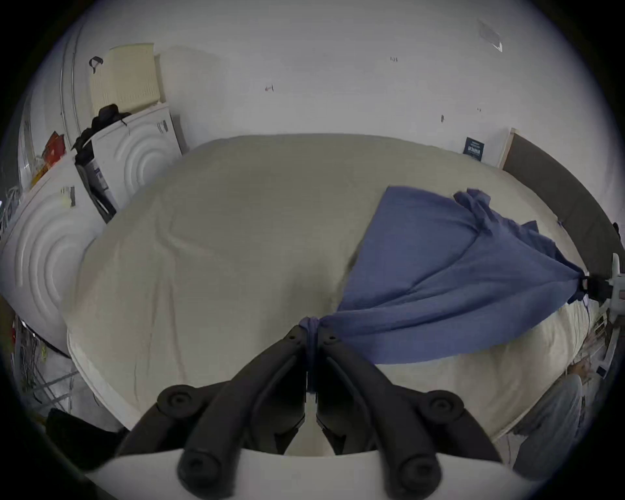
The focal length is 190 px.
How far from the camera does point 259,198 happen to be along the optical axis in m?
0.376

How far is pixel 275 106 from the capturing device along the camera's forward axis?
2.559 feet

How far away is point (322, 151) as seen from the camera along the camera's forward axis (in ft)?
1.895

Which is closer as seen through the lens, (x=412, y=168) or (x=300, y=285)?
(x=300, y=285)

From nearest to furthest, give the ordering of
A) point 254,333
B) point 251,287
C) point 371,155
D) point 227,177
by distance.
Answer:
1. point 254,333
2. point 251,287
3. point 227,177
4. point 371,155

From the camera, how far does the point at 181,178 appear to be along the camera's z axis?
0.506 meters

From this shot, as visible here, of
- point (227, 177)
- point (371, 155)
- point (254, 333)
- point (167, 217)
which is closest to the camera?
point (254, 333)

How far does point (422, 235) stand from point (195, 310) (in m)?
0.367

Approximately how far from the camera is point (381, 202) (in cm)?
34.7

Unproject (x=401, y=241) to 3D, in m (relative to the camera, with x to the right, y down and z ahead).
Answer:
(0.141, -0.015, 0.273)

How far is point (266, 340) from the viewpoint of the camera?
18.9 cm

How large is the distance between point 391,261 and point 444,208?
0.695 ft

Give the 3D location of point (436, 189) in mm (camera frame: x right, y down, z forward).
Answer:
(331, -165, 408)

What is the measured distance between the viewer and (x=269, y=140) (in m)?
0.745

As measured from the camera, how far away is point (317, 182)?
1.364ft

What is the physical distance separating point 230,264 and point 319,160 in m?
0.415

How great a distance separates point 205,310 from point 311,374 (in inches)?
7.44

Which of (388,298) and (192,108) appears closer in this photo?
(388,298)

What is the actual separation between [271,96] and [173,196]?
0.754 meters

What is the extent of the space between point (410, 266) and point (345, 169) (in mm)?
338

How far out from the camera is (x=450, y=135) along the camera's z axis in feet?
2.516

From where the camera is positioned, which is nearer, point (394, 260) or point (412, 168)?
point (394, 260)

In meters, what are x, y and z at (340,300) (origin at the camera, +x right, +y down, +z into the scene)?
(0.034, 0.061, 0.222)
